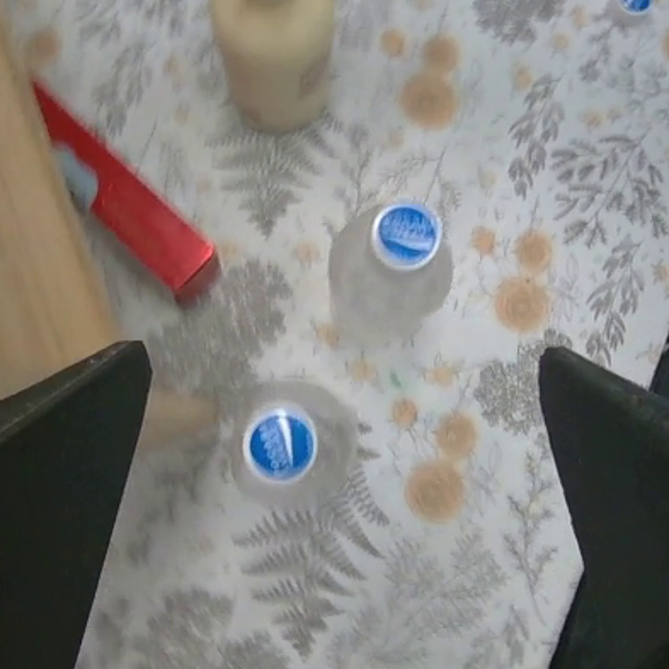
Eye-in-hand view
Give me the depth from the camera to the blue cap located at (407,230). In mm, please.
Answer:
About 275 mm.
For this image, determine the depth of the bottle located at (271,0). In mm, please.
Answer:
About 381 mm.
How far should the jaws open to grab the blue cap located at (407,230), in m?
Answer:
About 0.029 m.
